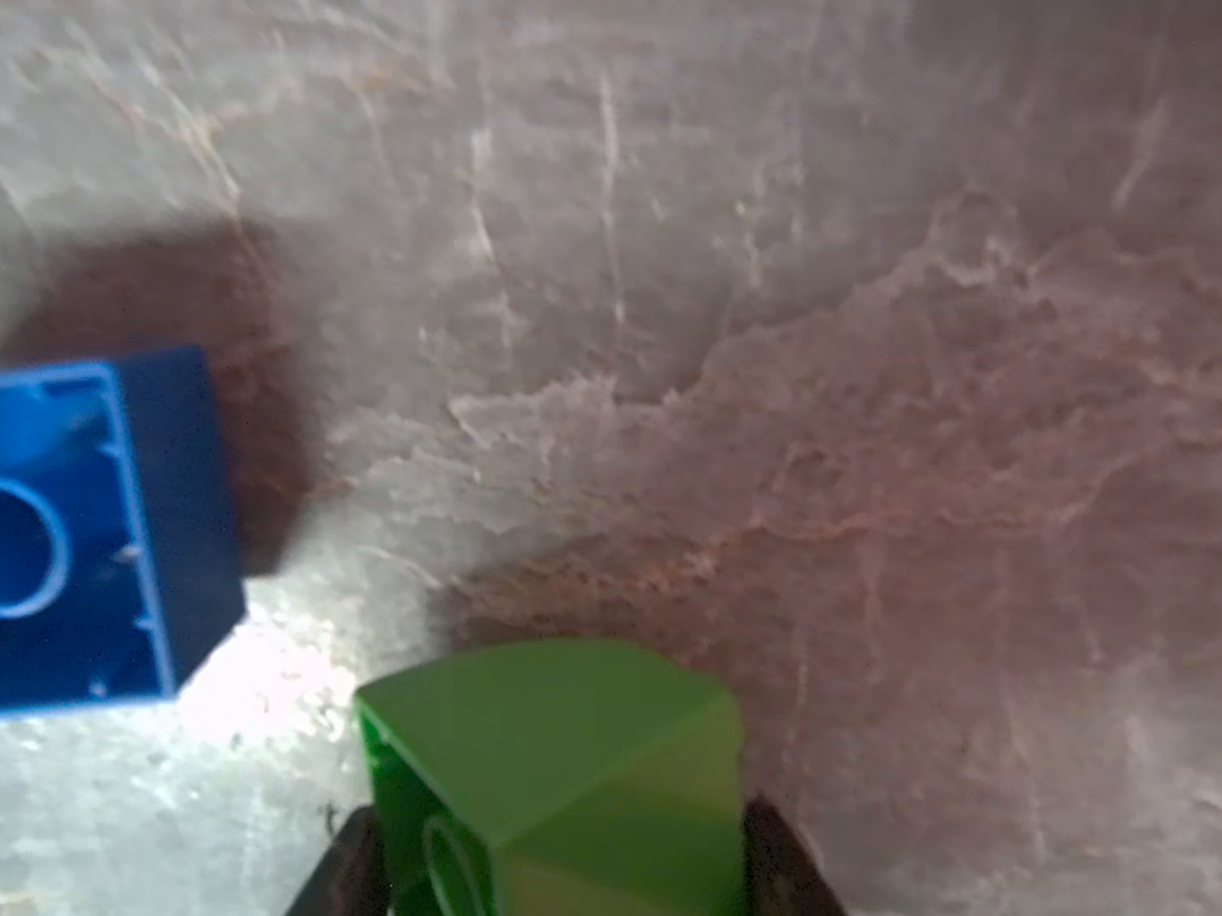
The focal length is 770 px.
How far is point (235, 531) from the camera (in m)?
0.096
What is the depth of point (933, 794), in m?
0.103
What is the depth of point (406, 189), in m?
0.090
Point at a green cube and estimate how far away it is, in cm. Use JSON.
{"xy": [552, 759], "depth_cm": 7.2}
